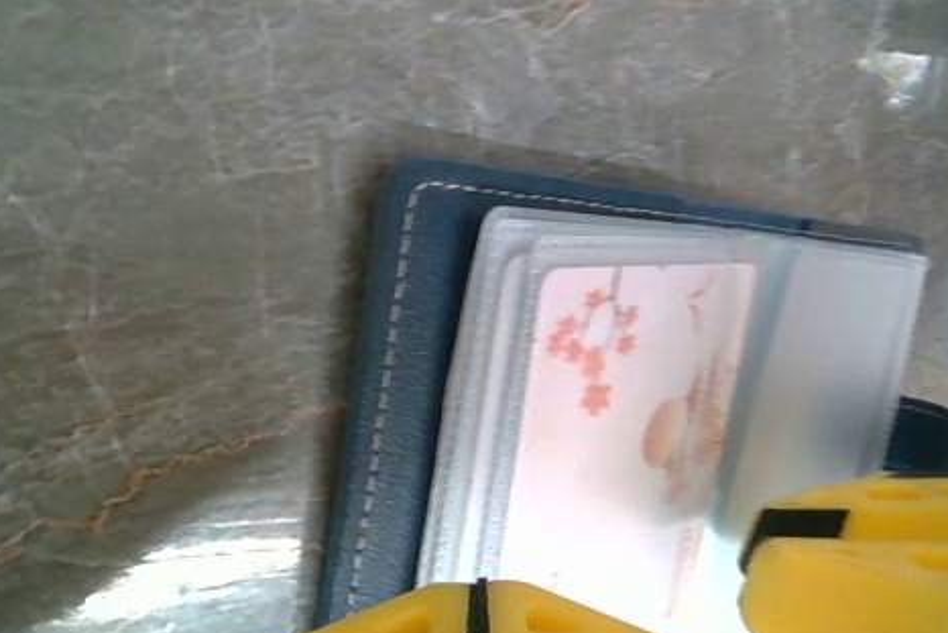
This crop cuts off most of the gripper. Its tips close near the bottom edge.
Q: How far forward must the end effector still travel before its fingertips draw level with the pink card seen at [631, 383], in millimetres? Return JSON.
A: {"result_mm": 51}
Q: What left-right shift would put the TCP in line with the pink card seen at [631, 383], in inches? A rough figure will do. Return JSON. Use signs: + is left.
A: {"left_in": -1}
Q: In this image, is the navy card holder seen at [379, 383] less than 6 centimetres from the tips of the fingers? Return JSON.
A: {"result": true}
